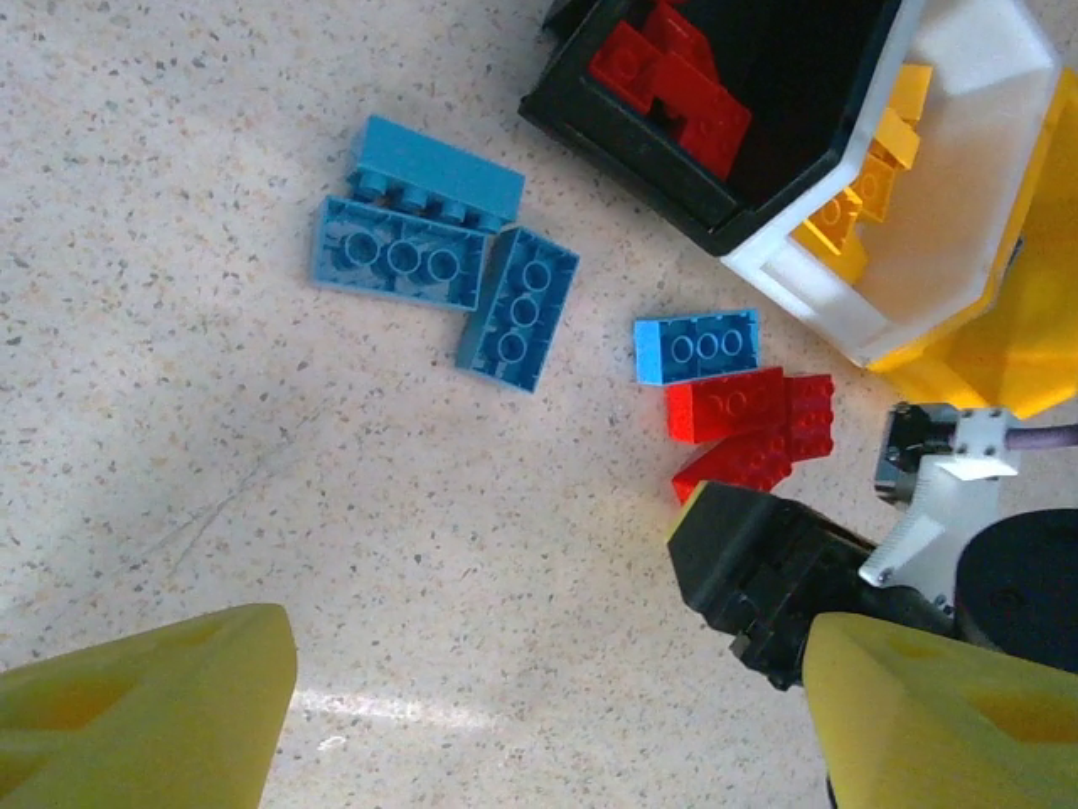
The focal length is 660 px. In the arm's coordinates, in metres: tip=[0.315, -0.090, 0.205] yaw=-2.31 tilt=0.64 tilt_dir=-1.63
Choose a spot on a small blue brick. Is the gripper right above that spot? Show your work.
Small blue brick: at (696, 344)
Spot straight below the gripper: (309, 451)
Gap right in the image ≈ 0.178 m
Gap up in the image ≈ 0.042 m
Image right, in the arm's axes = (cos(yaw), sin(yaw)) = (cos(-2.31), sin(-2.31)) = (-0.674, -0.739)
Image up, in the arm's axes = (-sin(yaw), cos(yaw)) = (0.739, -0.674)
Move = gap right · image right + gap up · image up = 0.178 · (-0.674, -0.739) + 0.042 · (0.739, -0.674) = (-0.089, -0.160) m
Goal = tip + move = (0.315, -0.090) + (-0.089, -0.160) = (0.226, -0.250) m
Distance to move = √((-0.089)² + (-0.160)²) = 0.183 m
Lined up (within 0.02 m)? 0.183 ≥ 0.02, so no
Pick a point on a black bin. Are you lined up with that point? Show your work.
Black bin: at (747, 96)
Spot straight below the gripper: (309, 451)
Gap right in the image ≈ 0.214 m
Gap up in the image ≈ 0.166 m
Image right, in the arm's axes = (cos(yaw), sin(yaw)) = (cos(-2.31), sin(-2.31)) = (-0.674, -0.739)
Image up, in the arm's axes = (-sin(yaw), cos(yaw)) = (0.739, -0.674)
Move = gap right · image right + gap up · image up = 0.214 · (-0.674, -0.739) + 0.166 · (0.739, -0.674) = (-0.022, -0.270) m
Goal = tip + move = (0.315, -0.090) + (-0.022, -0.270) = (0.293, -0.360) m
Distance to move = √((-0.022)² + (-0.270)²) = 0.271 m
Lined up (within 0.02 m)? 0.271 ≥ 0.02, so no
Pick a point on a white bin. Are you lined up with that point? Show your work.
White bin: at (944, 219)
Spot straight below the gripper: (309, 451)
Gap right in the image ≈ 0.328 m
Gap up in the image ≈ 0.109 m
Image right, in the arm's axes = (cos(yaw), sin(yaw)) = (cos(-2.31), sin(-2.31)) = (-0.674, -0.739)
Image up, in the arm's axes = (-sin(yaw), cos(yaw)) = (0.739, -0.674)
Move = gap right · image right + gap up · image up = 0.328 · (-0.674, -0.739) + 0.109 · (0.739, -0.674) = (-0.141, -0.316) m
Goal = tip + move = (0.315, -0.090) + (-0.141, -0.316) = (0.174, -0.406) m
Distance to move = √((-0.141)² + (-0.316)²) = 0.346 m
Lined up (within 0.02 m)? 0.346 ≥ 0.02, so no
